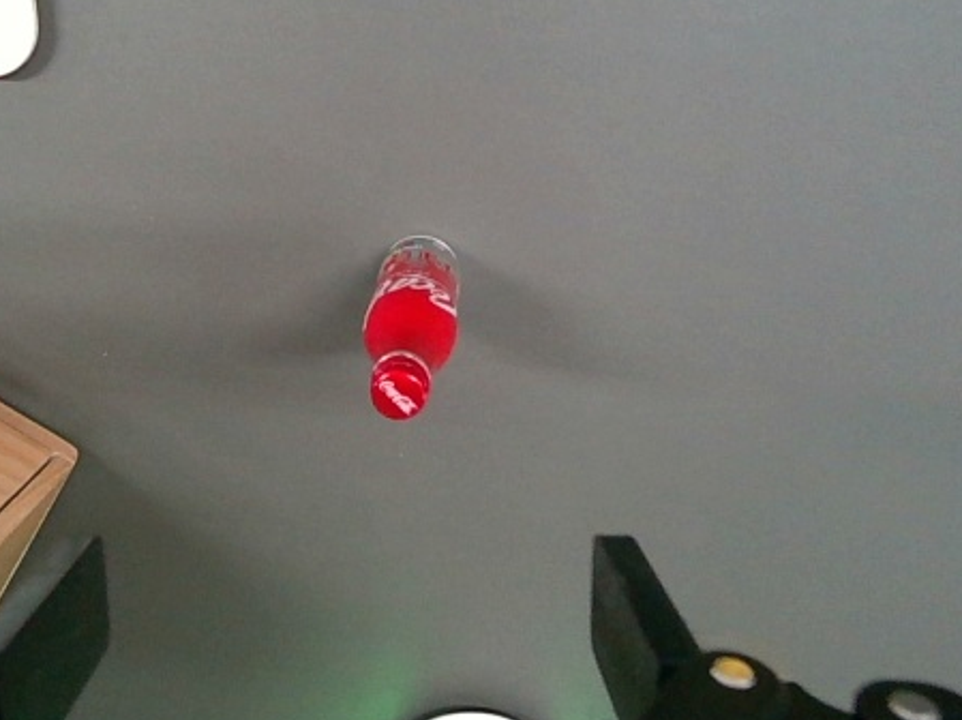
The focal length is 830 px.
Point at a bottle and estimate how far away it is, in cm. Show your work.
Location: (412, 311)
Opposite edges: (365, 327), (457, 327)
Size in the image = 457 - 365 = 92 px
Actual size: about 5.1 cm
Depth = focal length * actual size / size in the image = 830 * 5.1 / 92 = 46.0 cm
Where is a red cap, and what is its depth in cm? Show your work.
Location: (403, 376)
Opposite edges: (394, 419), (405, 353)
Size in the image = sqrt((405 - 394)^2 + (419 - 353)^2) = 67 px
Actual size: about 3.1 cm
Depth = focal length * actual size / size in the image = 830 * 3.1 / 67 = 38.4 cm
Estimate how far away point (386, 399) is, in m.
0.386
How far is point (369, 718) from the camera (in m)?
0.686
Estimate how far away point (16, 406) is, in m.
0.623
